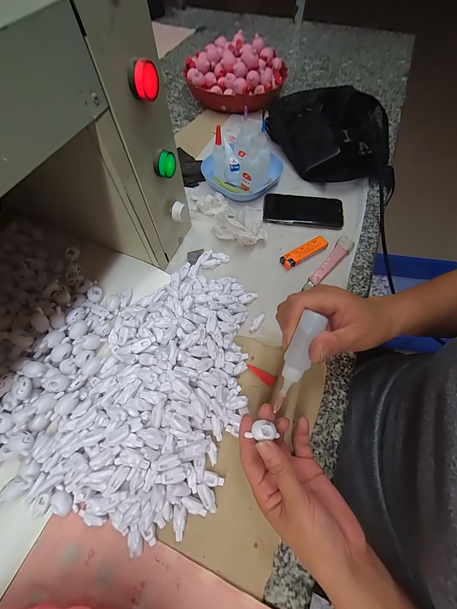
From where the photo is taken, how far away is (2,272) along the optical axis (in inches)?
14.45

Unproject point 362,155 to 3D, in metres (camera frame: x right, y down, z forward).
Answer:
(0.245, -0.273, 0.459)

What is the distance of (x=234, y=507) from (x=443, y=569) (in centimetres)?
16.9

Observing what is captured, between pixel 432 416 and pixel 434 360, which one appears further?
pixel 434 360

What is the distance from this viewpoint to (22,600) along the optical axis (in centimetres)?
22.9

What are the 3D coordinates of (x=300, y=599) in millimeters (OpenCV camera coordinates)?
(66, 271, 230)

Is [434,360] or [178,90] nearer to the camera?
[434,360]

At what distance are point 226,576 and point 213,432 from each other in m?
0.123

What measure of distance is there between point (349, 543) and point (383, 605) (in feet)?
0.138

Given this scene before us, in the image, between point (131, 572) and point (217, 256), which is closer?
point (131, 572)

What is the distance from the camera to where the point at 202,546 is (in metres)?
0.246

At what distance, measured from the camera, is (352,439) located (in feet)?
1.043

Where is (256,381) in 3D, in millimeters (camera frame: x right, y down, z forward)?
(35, 98, 317)

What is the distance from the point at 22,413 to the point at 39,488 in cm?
7.5

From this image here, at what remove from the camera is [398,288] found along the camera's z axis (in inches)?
46.08

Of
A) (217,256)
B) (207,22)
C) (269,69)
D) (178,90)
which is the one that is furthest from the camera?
(207,22)

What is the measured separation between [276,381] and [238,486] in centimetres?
11.8

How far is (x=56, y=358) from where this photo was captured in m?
0.292

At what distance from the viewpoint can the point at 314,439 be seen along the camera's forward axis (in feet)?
0.945

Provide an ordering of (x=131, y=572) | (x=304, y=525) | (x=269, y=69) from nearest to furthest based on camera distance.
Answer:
(x=304, y=525) < (x=131, y=572) < (x=269, y=69)

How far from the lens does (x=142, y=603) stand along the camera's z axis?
229 millimetres

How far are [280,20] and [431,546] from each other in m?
1.487

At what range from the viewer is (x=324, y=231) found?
1.385 ft
